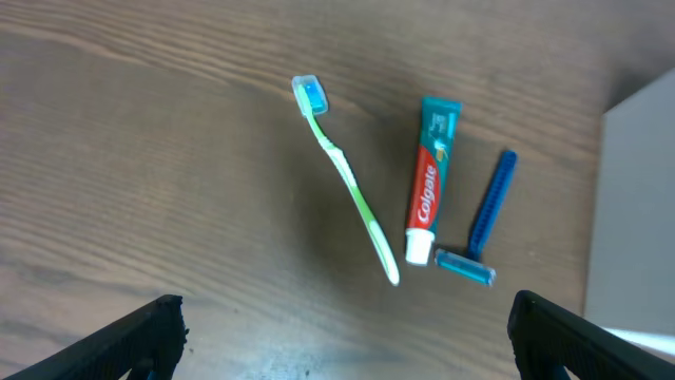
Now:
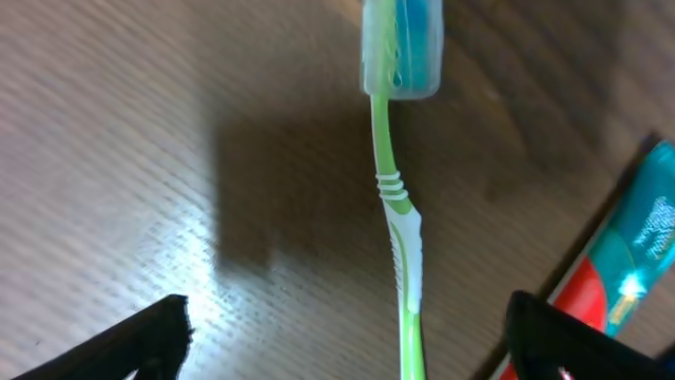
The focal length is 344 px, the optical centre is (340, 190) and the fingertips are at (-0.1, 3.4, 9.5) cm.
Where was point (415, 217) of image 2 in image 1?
[338, 151]
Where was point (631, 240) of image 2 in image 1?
[429, 130]
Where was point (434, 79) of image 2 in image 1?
[325, 105]
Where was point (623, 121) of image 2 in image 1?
[408, 97]
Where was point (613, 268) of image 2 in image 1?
[428, 142]
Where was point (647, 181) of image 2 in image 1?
[425, 110]
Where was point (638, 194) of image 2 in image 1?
[425, 116]
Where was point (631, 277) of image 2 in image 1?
[436, 142]
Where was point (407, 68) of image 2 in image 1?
[315, 104]
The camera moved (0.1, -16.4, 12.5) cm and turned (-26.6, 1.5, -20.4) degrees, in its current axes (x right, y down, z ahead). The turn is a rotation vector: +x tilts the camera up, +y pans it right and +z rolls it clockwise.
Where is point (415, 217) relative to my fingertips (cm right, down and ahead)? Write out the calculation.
Match in image 1: (338, 151)
Lens distortion: small
Corrected for the turn = (338, 151) rotated by (26.6, -1.5, 20.4) degrees = (376, -29)
Shift in y = -29 − 217 = -246 px
Pixels from centre = -29 − 190 = -219 px
Depth = (focal length × move down − pixels from centre × move ahead) ÷ shift = (344 × (-16.4) − (-219) × 12.5) ÷ (-246) = (-5641.6 − (-2737.5)) ÷ (-246) = -2904.1 ÷ (-246) = 11.8 cm
Right of the camera = (x − centre x) × depth ÷ focal length = (415 − 340) × 11.8 ÷ 344 = 2.6 cm
Down from the camera = (y − centre y) × depth ÷ focal length = (217 − 190) × 11.8 ÷ 344 = 0.9 cm
From the fingertips = (right, down, depth) − fingertips = (2.6, 0.9, 11.8) − (-0.1, 3.4, 9.5) = (2.7, -2.5, 2.3) cm
Between the fingers? no
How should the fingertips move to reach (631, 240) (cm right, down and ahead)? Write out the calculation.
Match in image 1: (429, 130)
Lens distortion: small
Corrected for the turn = (429, 130) rotated by (26.6, -1.5, 20.4) degrees = (485, -14)
Shift in y = -14 − 240 = -254 px
Pixels from centre = -14 − 190 = -204 px
Depth = (focal length × move down − pixels from centre × move ahead) ÷ shift = (344 × (-16.4) − (-204) × 12.5) ÷ (-254) = (-5641.6 − (-2550)) ÷ (-254) = -3091.6 ÷ (-254) = 12.2 cm
Right of the camera ≈ 10.5 cm
Down from the camera ≈ 1.8 cm
From the fingertips = (right, down, depth) − fingertips = (10.5, 1.8, 12.2) − (-0.1, 3.4, 9.5) = (10.6, -1.6, 2.7) cm
Between the fingers? no
